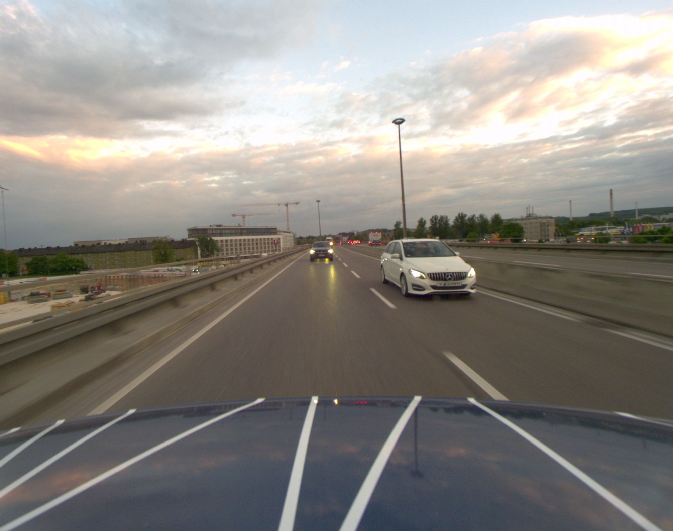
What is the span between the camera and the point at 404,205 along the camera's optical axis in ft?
253

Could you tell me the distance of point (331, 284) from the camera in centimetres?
1167

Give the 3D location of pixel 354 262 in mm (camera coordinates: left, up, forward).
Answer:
(-1195, 217, 21871)

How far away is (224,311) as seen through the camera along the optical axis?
766 centimetres

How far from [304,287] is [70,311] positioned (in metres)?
51.2

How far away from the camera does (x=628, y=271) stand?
12167 mm

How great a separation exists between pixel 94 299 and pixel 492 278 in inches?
2516

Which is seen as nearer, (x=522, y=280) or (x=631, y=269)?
(x=522, y=280)

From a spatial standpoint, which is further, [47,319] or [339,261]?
[47,319]

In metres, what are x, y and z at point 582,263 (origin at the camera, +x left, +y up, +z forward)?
(-11.58, 0.15, 15.34)

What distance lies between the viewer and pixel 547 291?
26.2ft

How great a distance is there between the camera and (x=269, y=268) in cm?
1789

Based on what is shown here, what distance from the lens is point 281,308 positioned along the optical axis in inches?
308

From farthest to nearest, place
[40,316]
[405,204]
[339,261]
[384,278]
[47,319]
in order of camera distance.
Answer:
1. [405,204]
2. [40,316]
3. [47,319]
4. [339,261]
5. [384,278]

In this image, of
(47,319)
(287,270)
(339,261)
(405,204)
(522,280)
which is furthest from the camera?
(405,204)

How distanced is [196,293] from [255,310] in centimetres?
154

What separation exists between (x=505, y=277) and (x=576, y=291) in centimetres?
256

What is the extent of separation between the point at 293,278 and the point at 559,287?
9.91 m

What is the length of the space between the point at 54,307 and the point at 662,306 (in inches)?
2510

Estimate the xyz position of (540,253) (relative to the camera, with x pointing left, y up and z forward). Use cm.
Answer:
(-1334, 85, 2114)

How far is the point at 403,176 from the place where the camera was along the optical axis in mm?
76292

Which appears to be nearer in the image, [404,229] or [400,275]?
[400,275]

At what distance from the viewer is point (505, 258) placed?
768 inches
